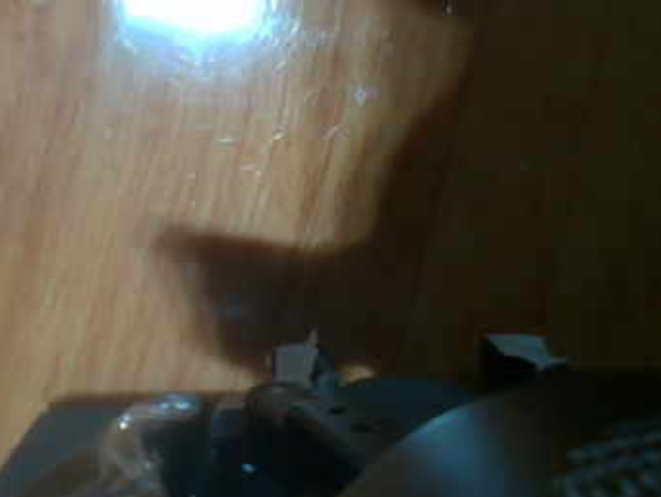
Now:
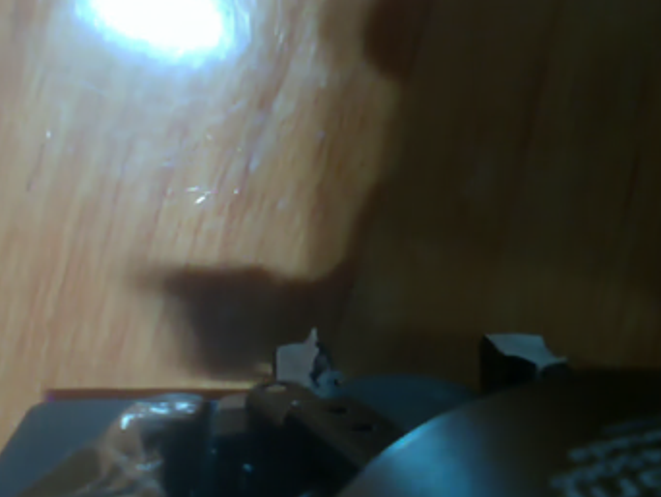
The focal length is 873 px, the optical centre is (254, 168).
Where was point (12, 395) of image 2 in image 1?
out of view
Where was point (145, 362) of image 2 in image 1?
out of view
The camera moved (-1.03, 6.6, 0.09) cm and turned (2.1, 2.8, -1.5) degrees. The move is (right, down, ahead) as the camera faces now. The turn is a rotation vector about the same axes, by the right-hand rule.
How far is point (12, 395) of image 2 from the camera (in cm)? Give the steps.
In image 1: out of view, so can't triangulate
Depth by eye ≈ 24.9 cm
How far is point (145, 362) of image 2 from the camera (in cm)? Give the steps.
In image 1: out of view, so can't triangulate
Depth by eye ≈ 24.7 cm
